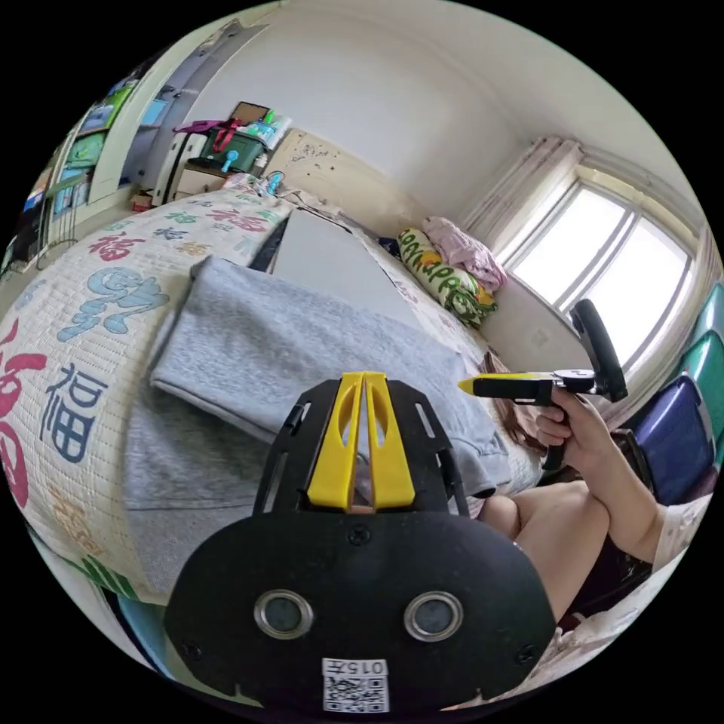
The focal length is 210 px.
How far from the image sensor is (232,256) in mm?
382

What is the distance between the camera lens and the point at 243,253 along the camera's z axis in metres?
0.421

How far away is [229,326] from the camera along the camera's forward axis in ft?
0.752

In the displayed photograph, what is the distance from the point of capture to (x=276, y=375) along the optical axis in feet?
0.738

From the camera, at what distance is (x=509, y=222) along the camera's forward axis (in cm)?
148.7

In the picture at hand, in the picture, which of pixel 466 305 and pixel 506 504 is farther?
pixel 466 305

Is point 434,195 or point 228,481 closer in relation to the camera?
point 228,481

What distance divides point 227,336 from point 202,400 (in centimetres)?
9.6

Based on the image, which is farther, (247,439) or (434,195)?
(434,195)

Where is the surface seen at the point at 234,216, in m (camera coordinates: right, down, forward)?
(-0.487, -0.567, 0.573)

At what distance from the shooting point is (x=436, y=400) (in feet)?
1.113

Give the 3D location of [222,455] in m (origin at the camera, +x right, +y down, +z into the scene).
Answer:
(-0.129, 0.078, 0.158)

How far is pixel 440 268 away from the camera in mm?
1463

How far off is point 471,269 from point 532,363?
2.844ft

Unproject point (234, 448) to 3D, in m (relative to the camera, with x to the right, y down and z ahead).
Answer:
(-0.122, 0.073, 0.168)

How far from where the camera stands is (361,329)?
37.4 cm

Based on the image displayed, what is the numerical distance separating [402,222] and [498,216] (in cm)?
108.8

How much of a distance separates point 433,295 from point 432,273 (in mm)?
176

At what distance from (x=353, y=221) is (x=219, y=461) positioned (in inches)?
96.66

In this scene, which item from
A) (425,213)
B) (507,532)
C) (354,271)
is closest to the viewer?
(507,532)

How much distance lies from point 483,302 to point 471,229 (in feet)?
3.546

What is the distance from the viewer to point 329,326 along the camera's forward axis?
32.9cm

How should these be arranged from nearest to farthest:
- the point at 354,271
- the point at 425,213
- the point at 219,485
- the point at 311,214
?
the point at 219,485 < the point at 354,271 < the point at 311,214 < the point at 425,213
